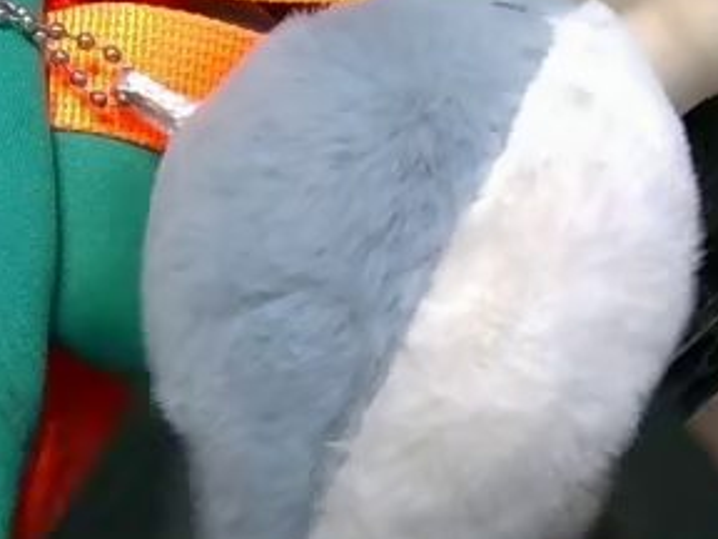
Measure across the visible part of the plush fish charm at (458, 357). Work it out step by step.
Physical size ≈ 5.1 cm
Opposite edges: (143, 278), (646, 404)
Apparent size = sqrt((646 - 143)^2 + (404 - 278)^2) = 519 px
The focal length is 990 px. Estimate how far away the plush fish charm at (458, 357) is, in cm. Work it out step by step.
Depth = focal length * physical size / apparent size = 990 * 5.1 / 519 = 9.7 cm
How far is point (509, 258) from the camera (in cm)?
9.2
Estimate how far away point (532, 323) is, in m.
0.092
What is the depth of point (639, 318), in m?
0.094
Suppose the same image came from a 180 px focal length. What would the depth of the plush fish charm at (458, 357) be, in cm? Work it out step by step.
Depth = focal length * physical size / apparent size = 180 * 5.1 / 519 = 1.8 cm
